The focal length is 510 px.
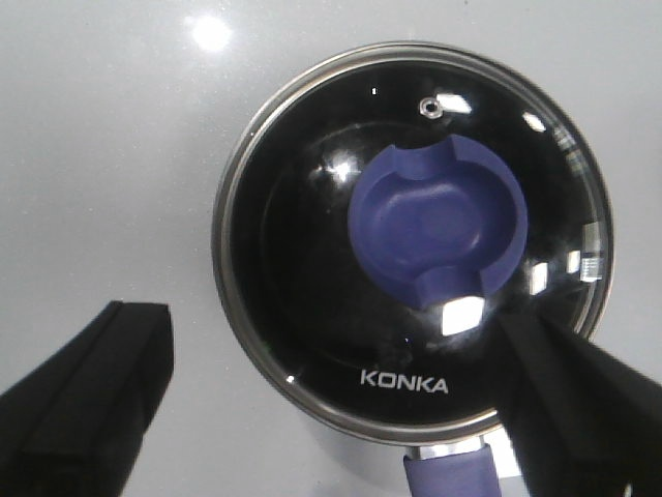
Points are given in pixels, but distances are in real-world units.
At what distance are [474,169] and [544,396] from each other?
104 millimetres

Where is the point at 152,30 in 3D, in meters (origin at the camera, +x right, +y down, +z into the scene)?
(-0.112, -0.121, 0.318)

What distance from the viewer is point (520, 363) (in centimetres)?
8.9

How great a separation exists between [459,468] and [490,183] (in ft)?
0.410

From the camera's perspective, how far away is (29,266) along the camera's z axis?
302 mm

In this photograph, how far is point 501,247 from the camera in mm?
169

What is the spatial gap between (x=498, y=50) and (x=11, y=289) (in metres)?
0.327

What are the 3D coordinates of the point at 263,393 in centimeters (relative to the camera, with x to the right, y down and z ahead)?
(-4.0, 9.9, 29.8)

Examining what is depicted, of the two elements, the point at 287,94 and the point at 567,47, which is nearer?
the point at 287,94

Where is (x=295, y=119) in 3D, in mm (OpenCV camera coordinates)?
(-16, -46, 222)

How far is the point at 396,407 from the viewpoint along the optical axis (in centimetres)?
20.6

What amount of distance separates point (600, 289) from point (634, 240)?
0.121 metres

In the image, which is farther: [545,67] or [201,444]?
[545,67]

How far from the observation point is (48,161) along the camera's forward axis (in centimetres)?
30.9

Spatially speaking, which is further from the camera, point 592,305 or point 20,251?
point 20,251

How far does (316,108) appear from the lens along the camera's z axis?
0.222m

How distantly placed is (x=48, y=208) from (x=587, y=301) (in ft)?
0.964

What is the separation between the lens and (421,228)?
0.567 ft

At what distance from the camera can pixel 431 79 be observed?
0.224 meters

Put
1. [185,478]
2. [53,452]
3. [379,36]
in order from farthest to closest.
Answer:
1. [379,36]
2. [185,478]
3. [53,452]

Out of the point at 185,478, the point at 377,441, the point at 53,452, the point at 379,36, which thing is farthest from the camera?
the point at 379,36

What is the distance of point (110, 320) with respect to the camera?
9.5 centimetres

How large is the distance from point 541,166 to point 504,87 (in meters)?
0.038
